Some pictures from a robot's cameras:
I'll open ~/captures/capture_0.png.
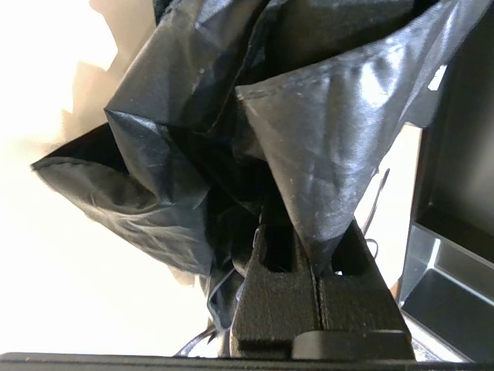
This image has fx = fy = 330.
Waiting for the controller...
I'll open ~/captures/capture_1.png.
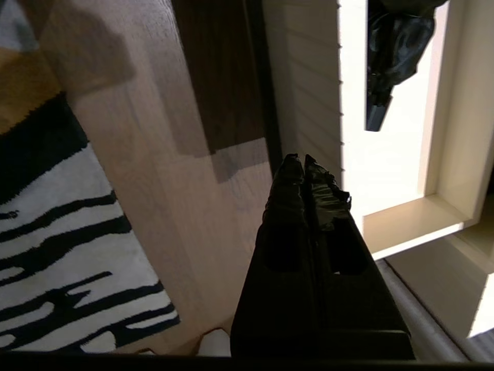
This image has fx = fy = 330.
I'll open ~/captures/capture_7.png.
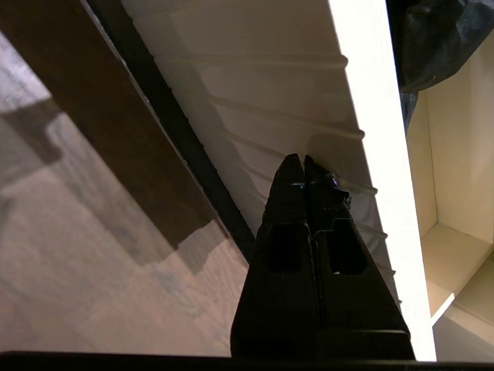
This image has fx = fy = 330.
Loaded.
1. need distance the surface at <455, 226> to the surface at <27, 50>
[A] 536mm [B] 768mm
[A]
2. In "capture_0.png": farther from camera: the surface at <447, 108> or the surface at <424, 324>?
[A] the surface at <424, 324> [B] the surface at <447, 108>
[A]
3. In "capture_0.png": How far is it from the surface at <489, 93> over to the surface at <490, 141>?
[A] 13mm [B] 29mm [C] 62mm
[C]
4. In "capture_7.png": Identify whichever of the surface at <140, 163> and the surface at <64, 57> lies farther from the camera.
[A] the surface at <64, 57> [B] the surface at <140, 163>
[B]
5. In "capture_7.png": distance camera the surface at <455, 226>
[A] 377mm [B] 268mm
[A]
